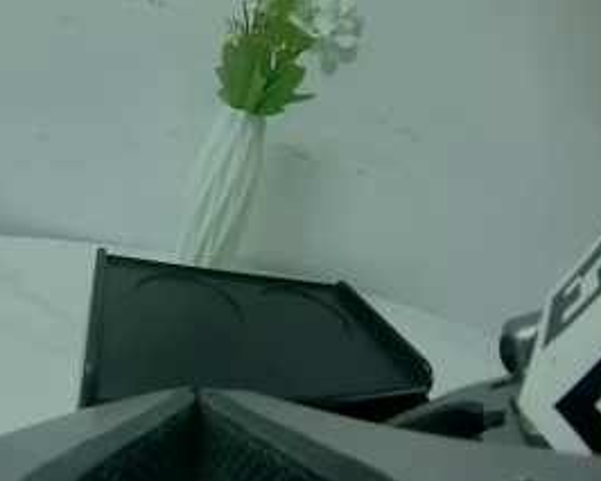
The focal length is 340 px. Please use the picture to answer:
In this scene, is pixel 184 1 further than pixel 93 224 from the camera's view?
No

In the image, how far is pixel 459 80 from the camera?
57.0 cm

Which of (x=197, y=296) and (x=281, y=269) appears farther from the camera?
(x=281, y=269)

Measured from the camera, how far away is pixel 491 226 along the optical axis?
772 mm

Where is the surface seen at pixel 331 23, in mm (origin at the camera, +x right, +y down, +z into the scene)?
(30, -158, 231)

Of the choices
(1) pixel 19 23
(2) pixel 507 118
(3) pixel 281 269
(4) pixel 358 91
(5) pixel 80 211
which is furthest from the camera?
(2) pixel 507 118

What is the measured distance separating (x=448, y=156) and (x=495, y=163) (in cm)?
15.7

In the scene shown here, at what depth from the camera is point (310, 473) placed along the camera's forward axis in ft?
0.225

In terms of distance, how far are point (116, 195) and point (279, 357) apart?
30.2cm

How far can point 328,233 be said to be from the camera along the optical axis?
1.842ft

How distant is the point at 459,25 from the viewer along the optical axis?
1.731 ft

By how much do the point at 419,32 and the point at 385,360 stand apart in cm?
48.4

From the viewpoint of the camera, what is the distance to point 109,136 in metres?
0.352

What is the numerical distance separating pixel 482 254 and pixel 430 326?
12.61 inches

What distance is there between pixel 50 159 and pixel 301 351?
35.5 centimetres

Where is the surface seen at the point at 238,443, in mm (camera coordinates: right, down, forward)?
(-14, 56, 87)

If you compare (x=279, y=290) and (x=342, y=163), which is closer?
(x=279, y=290)

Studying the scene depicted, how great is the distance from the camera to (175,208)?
1.404 ft

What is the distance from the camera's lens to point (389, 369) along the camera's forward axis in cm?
26.5

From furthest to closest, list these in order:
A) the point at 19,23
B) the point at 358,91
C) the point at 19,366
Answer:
the point at 358,91
the point at 19,23
the point at 19,366

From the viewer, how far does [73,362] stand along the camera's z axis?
8.63 inches

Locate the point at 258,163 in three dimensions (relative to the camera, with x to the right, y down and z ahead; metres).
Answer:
(-0.040, -0.077, 0.337)

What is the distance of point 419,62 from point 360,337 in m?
0.445
